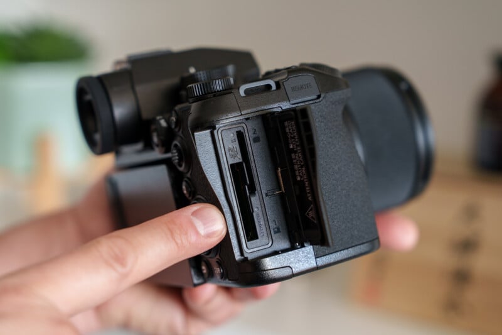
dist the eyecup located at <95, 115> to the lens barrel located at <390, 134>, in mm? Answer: 164mm
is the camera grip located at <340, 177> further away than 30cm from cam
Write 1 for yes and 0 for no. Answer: 1
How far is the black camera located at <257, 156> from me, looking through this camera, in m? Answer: 0.386m
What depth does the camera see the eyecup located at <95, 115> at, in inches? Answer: 17.3in
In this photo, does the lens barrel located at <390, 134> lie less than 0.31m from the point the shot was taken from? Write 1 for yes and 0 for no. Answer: 0
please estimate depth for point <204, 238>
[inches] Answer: 14.6in
